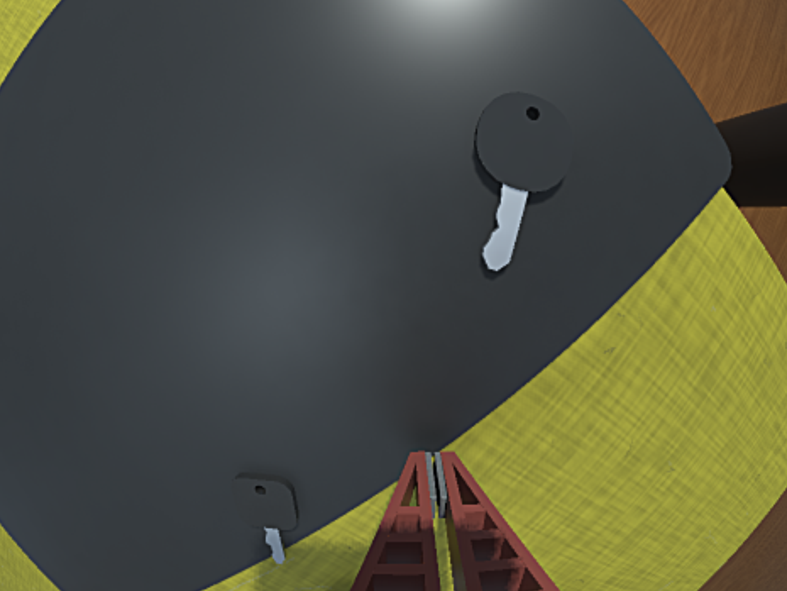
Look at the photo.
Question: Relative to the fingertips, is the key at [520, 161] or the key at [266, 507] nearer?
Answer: The key at [266, 507].

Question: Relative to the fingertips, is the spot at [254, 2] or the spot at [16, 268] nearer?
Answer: The spot at [254, 2].

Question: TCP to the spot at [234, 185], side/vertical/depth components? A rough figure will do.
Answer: Left by 6 centimeters, up by 8 centimeters and forward by 1 centimeter.

